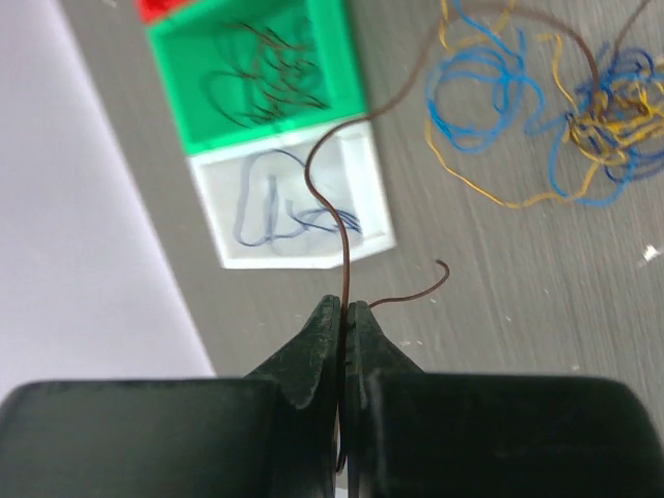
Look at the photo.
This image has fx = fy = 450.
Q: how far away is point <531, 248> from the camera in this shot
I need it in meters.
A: About 0.372 m.
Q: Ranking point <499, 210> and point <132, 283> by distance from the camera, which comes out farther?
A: Point <132, 283>.
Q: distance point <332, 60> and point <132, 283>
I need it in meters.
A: About 0.462 m.
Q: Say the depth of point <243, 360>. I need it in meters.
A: About 0.665 m.
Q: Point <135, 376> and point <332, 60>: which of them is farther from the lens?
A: Point <135, 376>.
